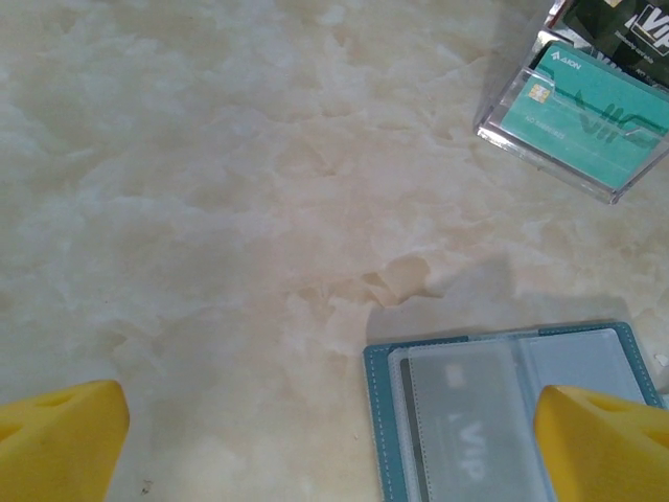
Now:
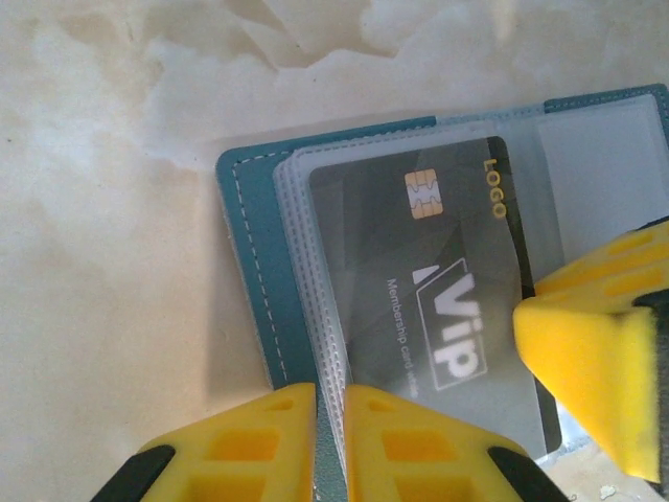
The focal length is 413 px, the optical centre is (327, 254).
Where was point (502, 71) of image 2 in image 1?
[506, 301]
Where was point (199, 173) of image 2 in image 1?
[347, 356]
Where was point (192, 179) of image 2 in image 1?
[344, 359]
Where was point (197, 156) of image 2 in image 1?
[347, 348]
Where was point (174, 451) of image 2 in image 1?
on the gripper
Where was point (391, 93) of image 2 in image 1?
[441, 316]
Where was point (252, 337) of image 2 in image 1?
[368, 440]
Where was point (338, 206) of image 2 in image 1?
[412, 376]
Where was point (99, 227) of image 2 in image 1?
[305, 379]
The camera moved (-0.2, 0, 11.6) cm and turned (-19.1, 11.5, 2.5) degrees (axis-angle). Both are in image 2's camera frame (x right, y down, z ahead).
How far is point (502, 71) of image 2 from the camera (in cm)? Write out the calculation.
Same point in image 1: (506, 301)
Lens distortion: small
With the camera's turn undone = (506, 301) rotated by (19.1, -11.5, -2.5) degrees = (415, 157)
Parallax in x = 415 - 502 = -87 px
Pixels from centre = 415 - 327 = 88 px
Depth = (focal length * move right - pixels from centre * move ahead) / parallax = (413 * (-0.2) - 88 * 11.6) / (-87) = (-82.6 - 1020.8) / (-87) = -1103.4 / (-87) = 12.7 cm
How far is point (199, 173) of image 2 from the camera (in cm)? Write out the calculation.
Same point in image 1: (347, 356)
Lens distortion: small
With the camera's turn undone = (347, 356) rotated by (19.1, -11.5, -2.5) degrees = (265, 217)
Parallax in x = 265 - 199 = 66 px
Pixels from centre = 265 - 327 = -62 px
Depth = (focal length * move right - pixels from centre * move ahead) / parallax = (413 * (-0.2) - (-62) * 11.6) / 66 = (-82.6 - (-719.2)) / 66 = 636.6 / 66 = 9.6 cm
